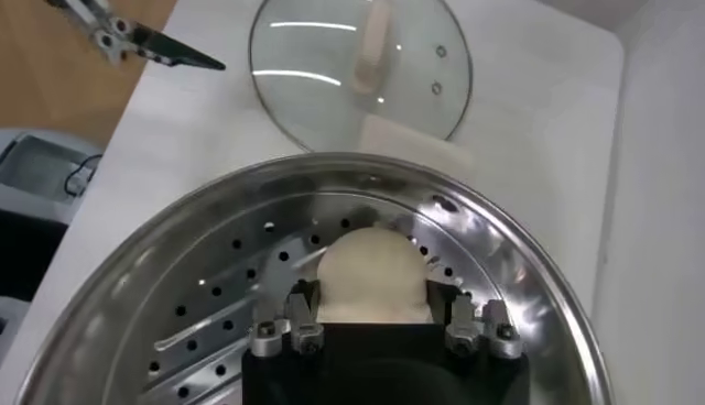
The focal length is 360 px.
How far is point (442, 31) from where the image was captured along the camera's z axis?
46.9 cm

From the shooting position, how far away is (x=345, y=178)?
26.2 cm

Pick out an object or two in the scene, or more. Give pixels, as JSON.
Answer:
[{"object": "smooth cream bun", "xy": [371, 275]}]

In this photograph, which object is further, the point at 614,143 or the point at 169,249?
the point at 614,143

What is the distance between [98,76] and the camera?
1131 mm

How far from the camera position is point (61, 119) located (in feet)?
3.557

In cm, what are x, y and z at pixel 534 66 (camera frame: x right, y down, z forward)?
(24.4, -18.8, 49.0)

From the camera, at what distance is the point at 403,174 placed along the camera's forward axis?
25.7 centimetres

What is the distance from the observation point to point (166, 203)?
384 millimetres

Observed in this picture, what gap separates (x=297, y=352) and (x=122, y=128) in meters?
0.370

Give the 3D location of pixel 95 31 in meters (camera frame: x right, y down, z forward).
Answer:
(-0.156, -0.103, 0.213)

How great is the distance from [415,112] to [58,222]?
829 millimetres

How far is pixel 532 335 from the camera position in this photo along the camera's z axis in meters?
0.244

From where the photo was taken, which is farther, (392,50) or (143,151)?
(392,50)

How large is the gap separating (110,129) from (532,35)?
117.1 cm

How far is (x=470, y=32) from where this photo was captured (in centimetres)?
48.0

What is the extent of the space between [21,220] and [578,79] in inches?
40.32

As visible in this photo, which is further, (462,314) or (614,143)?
(614,143)
